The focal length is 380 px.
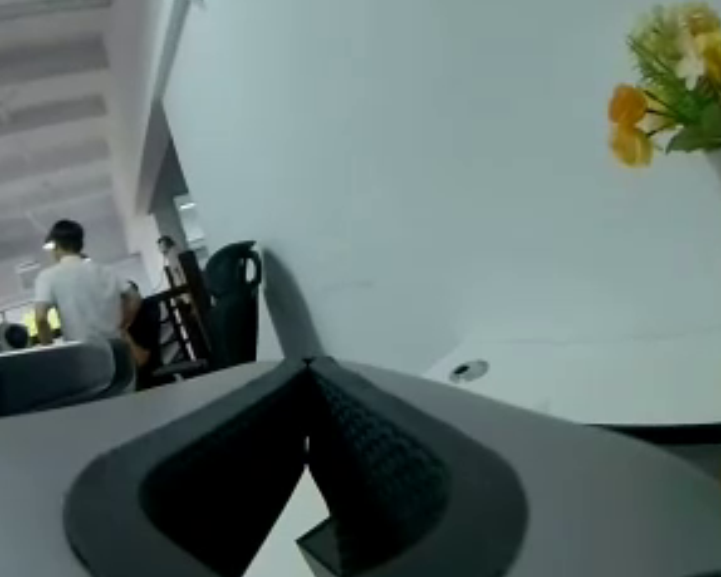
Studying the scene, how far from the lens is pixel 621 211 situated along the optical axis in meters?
0.43

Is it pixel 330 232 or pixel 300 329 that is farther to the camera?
pixel 300 329

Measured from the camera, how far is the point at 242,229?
1.51 metres

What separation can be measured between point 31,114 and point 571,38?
525.0cm

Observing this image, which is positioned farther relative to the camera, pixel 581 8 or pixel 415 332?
pixel 415 332

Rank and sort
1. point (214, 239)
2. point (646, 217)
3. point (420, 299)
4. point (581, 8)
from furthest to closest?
point (214, 239) → point (420, 299) → point (646, 217) → point (581, 8)

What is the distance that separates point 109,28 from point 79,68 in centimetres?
71.7

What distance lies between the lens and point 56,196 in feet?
15.67

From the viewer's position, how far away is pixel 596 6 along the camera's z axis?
320 mm

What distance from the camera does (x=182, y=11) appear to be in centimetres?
112.4

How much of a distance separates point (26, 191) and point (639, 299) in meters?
6.62

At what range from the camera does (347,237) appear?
3.051ft

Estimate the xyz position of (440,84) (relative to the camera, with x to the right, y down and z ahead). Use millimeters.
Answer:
(137, -315, 537)

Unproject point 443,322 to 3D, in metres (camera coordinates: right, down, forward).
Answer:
(0.167, 0.071, 0.796)

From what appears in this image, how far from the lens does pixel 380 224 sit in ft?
2.68

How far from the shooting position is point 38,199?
15.044ft

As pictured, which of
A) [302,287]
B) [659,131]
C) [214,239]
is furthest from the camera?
[214,239]

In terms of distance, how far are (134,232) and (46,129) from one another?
1.87m

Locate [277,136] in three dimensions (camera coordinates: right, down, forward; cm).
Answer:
(-23.3, -42.1, 98.8)

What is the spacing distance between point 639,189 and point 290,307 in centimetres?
119.3

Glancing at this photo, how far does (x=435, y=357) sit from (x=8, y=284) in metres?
7.17

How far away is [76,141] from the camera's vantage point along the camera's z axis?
4.05 metres
